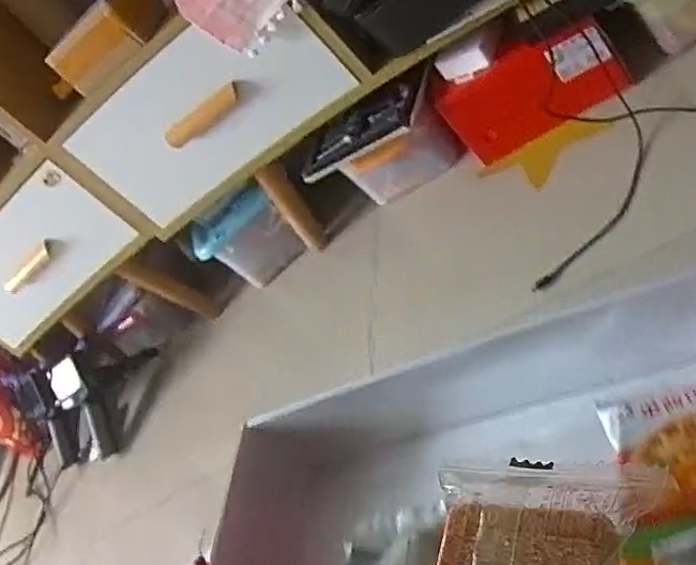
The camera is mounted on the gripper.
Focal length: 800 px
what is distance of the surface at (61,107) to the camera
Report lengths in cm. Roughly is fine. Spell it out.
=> One hundred five centimetres
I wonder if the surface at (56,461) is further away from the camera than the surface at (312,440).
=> Yep
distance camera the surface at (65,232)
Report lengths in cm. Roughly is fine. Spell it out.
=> One hundred eleven centimetres
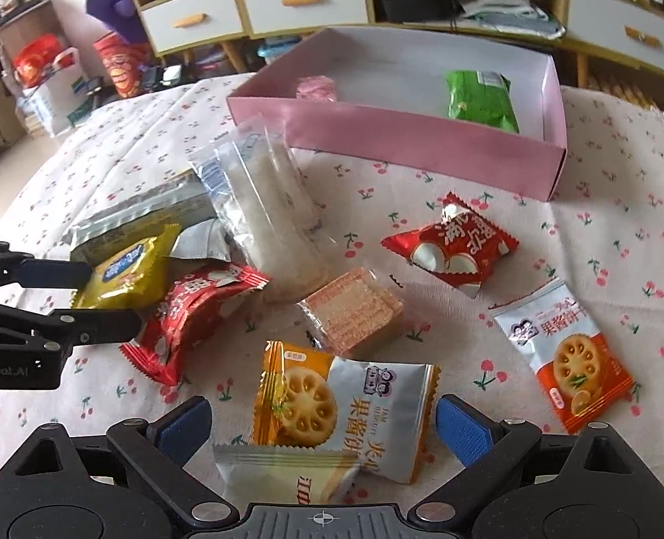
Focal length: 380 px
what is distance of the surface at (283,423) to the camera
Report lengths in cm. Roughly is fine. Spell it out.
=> Fourteen centimetres
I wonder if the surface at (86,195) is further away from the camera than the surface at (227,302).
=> Yep
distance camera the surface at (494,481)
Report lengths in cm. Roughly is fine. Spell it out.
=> Six centimetres
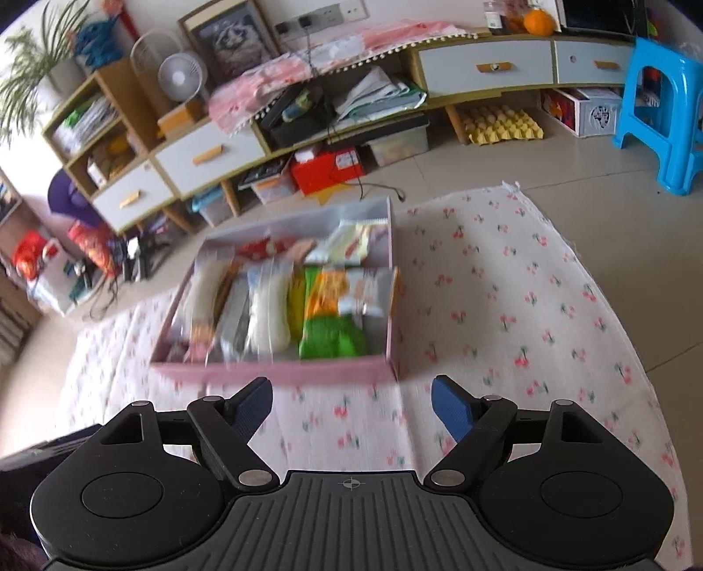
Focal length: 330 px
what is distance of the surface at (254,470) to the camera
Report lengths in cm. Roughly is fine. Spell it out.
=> Six centimetres
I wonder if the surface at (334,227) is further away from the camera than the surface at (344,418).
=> Yep
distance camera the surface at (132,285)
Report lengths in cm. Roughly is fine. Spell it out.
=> One hundred sixteen centimetres
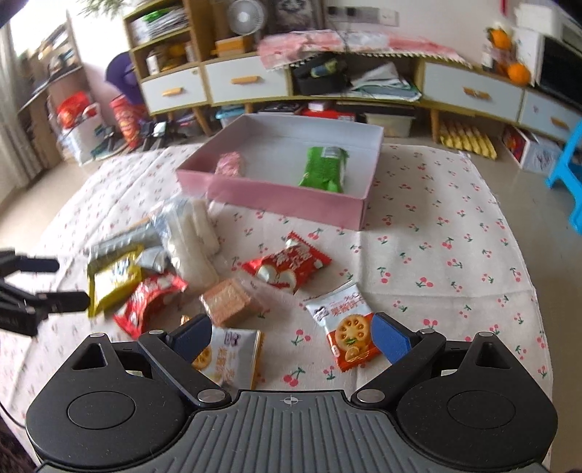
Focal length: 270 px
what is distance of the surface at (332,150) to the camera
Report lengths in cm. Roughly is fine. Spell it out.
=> Thirty-two centimetres
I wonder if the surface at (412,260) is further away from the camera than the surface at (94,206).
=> Nope
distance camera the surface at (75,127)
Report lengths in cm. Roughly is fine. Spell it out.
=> One hundred eighteen centimetres
